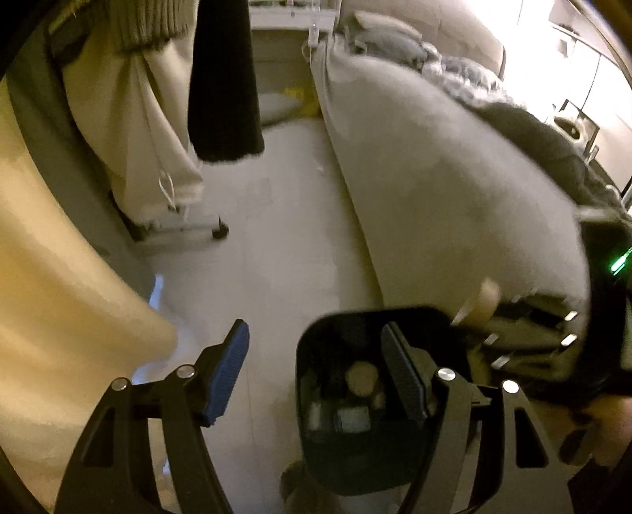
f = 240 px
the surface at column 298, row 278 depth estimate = 62.3 cm
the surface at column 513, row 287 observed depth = 20.5 cm
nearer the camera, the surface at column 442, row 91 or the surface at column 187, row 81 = the surface at column 187, row 81
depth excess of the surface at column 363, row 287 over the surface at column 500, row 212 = 38.9 cm
